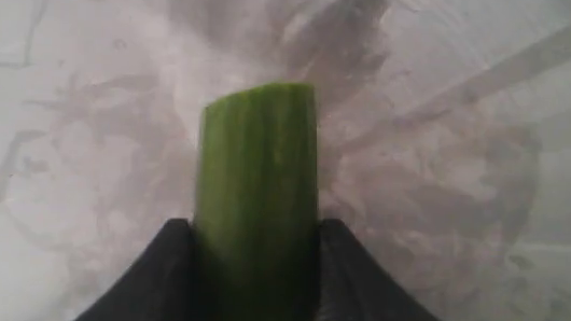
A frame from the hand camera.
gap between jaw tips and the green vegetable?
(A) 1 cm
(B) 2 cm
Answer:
B
